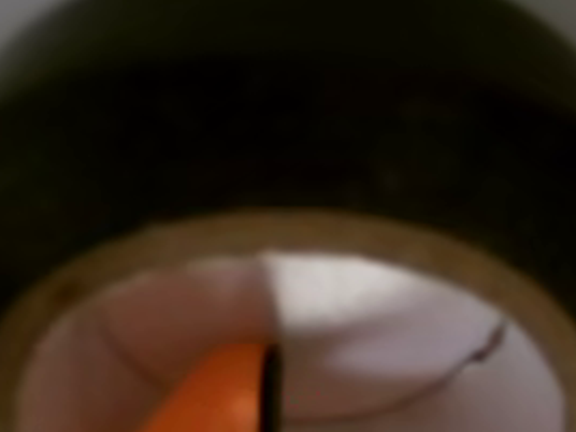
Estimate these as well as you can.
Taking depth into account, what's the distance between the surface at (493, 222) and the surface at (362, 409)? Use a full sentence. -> Measured point to point, the surface at (493, 222) and the surface at (362, 409) are 4 centimetres apart.
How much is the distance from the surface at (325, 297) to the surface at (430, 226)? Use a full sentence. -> Measured in 3D, the distance from the surface at (325, 297) to the surface at (430, 226) is 3 centimetres.
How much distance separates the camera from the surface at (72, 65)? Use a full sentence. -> The camera sees the surface at (72, 65) at a depth of 4 centimetres.
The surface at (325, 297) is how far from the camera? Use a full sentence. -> Relative to the camera, the surface at (325, 297) sits at a depth of 7 centimetres.
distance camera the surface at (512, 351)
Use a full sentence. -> Relative to the camera, the surface at (512, 351) sits at a depth of 7 centimetres.
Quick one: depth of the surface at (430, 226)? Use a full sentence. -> The camera is separated from the surface at (430, 226) by 4 centimetres.
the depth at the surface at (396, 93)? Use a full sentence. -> From where the picture was taken, the surface at (396, 93) is about 4 centimetres away.
